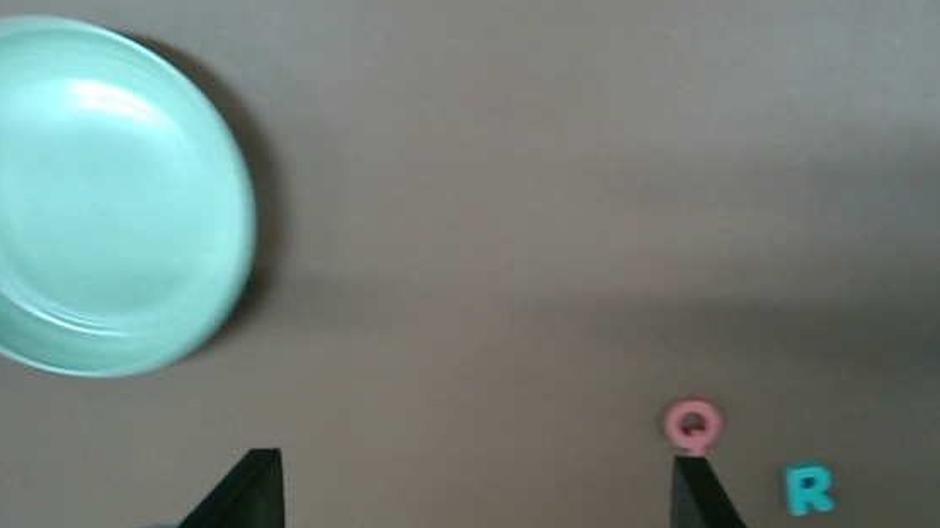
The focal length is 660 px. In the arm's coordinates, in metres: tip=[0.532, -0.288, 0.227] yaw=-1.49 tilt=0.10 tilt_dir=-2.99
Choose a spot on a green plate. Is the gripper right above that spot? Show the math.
Green plate: at (111, 191)
Spot straight below the gripper: (499, 270)
Offset right in the picture ≈ -0.223 m
Offset up in the picture ≈ 0.052 m
Picture right, in the arm's axes = (cos(yaw), sin(yaw)) = (cos(-1.49), sin(-1.49)) = (0.081, -0.997)
Picture up, in the arm's axes = (-sin(yaw), cos(yaw)) = (0.997, 0.081)
Move = offset right × picture right + offset up × picture up = -0.223 × (0.081, -0.997) + 0.052 × (0.997, 0.081) = (0.034, 0.227) m
New position = tip + move = (0.532, -0.288) + (0.034, 0.227) = (0.566, -0.061) m
Length of the move = √(0.034² + 0.227²) = 0.230 m
Lined up (within 0.02 m)? 0.230 ≥ 0.02, so no
